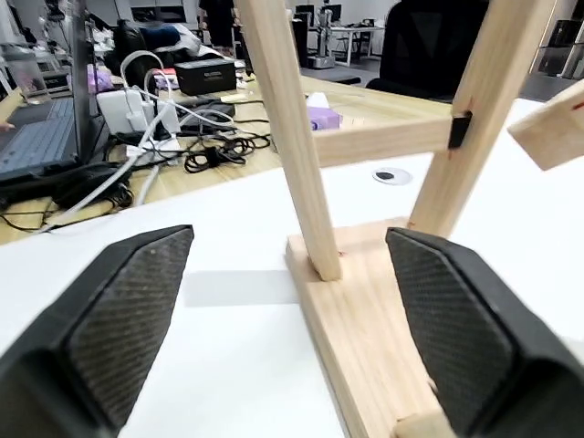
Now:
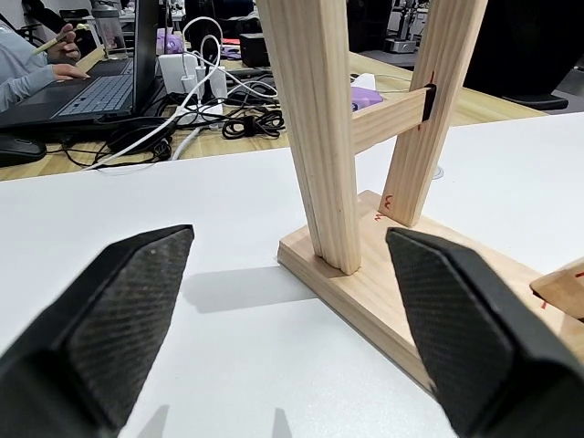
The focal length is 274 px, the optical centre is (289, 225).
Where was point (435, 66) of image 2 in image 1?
moved
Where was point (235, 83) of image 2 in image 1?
[186, 114]
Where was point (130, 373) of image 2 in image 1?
on the gripper
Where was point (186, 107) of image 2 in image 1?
[142, 146]
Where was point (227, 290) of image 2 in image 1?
[251, 345]
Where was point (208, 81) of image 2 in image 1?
[157, 116]
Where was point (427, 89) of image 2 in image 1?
moved
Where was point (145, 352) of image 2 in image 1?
on the gripper
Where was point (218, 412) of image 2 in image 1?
out of view
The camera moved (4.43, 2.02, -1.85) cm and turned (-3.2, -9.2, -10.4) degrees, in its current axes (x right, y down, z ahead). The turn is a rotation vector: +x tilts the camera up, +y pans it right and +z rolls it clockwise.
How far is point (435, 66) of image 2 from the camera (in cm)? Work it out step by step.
Match in image 1: it moved, so can't triangulate
Depth ≈ 18.3 cm
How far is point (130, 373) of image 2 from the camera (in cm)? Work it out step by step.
Match in image 1: it moves with the camera, so can't triangulate
Depth ≈ 6.3 cm
